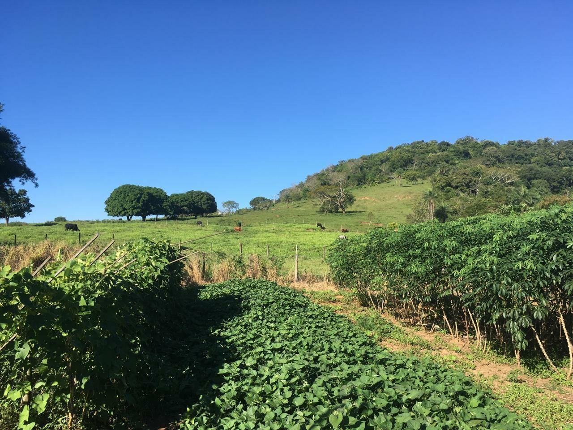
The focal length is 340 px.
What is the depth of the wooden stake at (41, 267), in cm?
312.7
